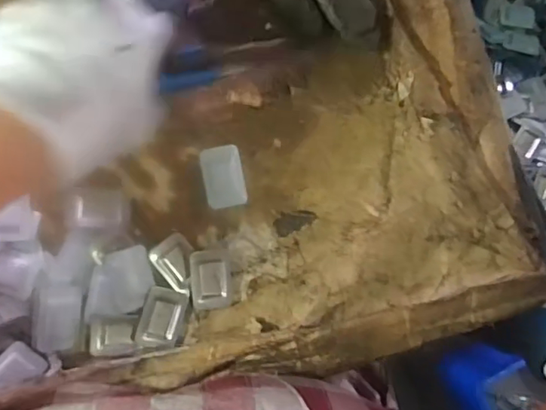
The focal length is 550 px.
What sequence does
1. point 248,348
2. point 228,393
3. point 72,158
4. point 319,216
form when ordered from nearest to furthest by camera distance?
point 72,158, point 228,393, point 248,348, point 319,216

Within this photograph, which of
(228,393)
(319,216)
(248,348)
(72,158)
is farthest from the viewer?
(319,216)

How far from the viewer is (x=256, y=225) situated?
14.80 inches

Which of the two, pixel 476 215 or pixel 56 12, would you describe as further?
pixel 476 215

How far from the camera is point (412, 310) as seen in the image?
1.171 ft

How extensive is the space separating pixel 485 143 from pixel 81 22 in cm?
26.6

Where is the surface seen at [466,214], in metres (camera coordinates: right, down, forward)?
(0.129, 0.006, 0.371)

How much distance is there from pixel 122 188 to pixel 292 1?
163 mm

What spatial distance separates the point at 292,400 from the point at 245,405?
1.04 inches

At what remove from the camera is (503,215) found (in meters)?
0.369

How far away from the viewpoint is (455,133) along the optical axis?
0.370m

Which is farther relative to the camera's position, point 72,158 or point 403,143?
point 403,143

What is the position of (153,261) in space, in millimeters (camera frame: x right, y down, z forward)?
(-78, 37, 362)

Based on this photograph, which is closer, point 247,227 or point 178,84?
point 178,84

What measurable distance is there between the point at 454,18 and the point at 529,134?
0.232 meters

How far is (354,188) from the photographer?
0.382 m

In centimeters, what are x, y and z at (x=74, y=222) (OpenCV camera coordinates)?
(-12.8, 1.1, 35.7)

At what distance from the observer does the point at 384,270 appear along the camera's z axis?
379mm

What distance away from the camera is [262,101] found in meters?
0.369

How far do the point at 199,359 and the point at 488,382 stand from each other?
95.3 cm

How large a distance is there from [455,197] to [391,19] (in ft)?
0.412

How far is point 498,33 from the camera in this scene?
0.613 m

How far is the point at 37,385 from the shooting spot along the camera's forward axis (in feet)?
1.124
